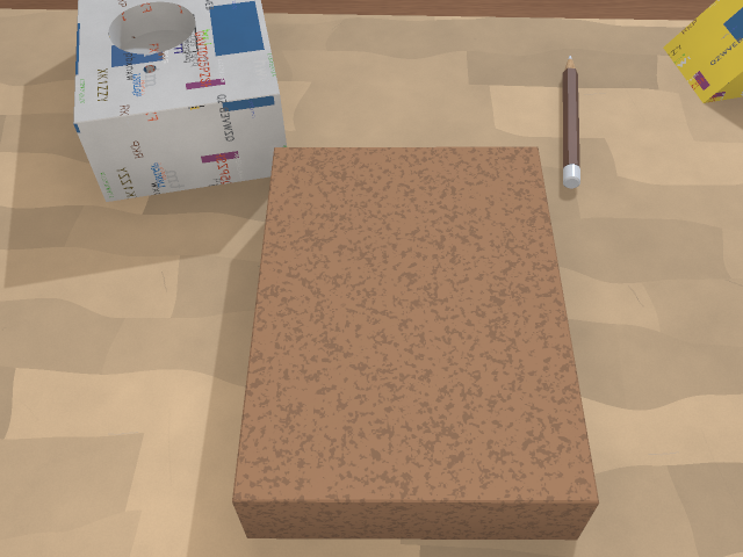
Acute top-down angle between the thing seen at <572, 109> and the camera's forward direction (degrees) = 9
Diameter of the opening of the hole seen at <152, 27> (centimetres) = 5.3
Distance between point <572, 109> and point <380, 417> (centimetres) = 27.4
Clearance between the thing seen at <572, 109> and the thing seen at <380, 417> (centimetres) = 2.6
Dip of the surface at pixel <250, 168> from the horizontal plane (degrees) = 90
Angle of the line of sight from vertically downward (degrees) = 37
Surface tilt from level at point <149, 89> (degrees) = 0
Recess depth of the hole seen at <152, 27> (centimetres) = 2.1
